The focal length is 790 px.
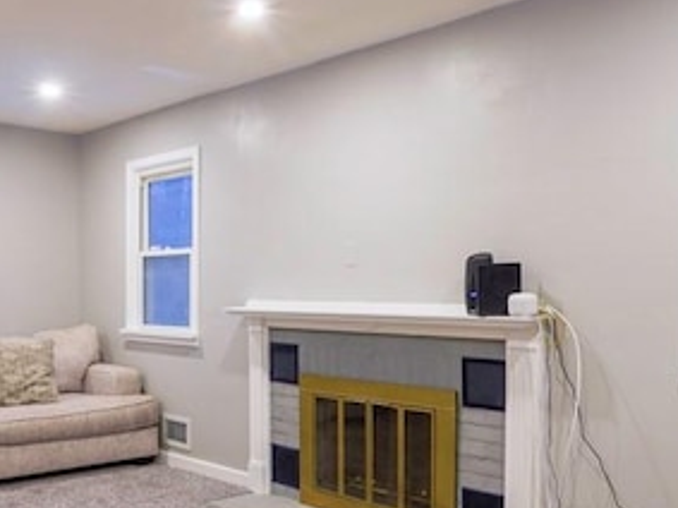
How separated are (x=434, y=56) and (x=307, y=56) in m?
0.71

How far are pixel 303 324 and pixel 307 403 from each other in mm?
427

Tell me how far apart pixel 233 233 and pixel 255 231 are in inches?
7.3

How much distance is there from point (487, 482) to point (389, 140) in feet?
5.48

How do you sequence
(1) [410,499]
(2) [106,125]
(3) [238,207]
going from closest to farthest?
(1) [410,499], (3) [238,207], (2) [106,125]

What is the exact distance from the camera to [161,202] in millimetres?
5377

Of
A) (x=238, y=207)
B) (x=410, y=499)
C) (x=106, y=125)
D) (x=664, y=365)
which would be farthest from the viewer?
(x=106, y=125)

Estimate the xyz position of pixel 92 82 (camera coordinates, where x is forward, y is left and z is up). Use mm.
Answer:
(4517, 1439, 999)

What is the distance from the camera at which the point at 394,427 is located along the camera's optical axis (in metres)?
3.94

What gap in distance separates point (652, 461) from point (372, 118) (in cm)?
200

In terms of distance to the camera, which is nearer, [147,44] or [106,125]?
[147,44]

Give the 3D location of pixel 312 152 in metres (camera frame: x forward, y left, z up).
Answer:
(4.37, 0.16, 0.54)

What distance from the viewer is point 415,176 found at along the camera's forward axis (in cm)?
395

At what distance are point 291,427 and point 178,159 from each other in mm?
1894

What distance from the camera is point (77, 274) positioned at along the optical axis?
5.86m

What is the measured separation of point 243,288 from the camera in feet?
15.5

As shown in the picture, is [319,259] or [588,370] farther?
[319,259]

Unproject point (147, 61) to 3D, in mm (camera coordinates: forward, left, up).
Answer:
(4161, 1021, 1019)

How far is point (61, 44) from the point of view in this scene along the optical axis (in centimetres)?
379

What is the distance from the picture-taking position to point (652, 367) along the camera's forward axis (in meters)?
3.19

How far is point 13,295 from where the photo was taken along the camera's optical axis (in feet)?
17.8

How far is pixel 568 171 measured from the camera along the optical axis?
3.46 m

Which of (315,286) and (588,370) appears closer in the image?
(588,370)
